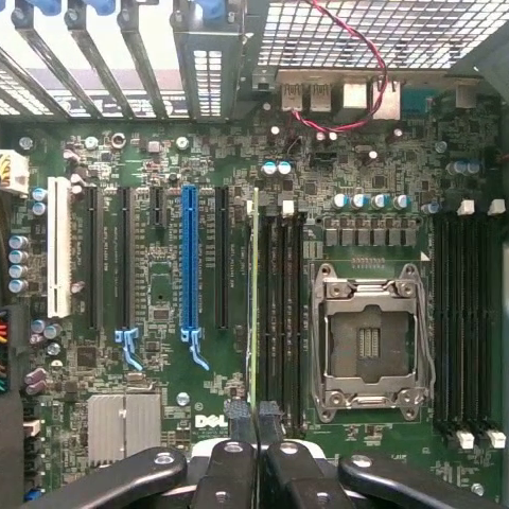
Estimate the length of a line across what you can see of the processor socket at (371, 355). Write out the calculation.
Physical span ≈ 8.3 cm
Opposite edges: (371, 280), (371, 408)
Span in pixels = 408 − 280 = 128 px
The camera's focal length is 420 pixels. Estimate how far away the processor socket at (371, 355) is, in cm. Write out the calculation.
Depth = focal length × physical span / span in pixels = 420 × 8.3 / 128 = 27.2 cm
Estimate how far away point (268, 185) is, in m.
0.271
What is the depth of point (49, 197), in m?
0.252
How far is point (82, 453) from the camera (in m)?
0.266
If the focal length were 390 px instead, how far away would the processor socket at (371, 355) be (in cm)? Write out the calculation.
Depth = focal length × physical span / span in pixels = 390 × 8.3 / 128 = 25.3 cm
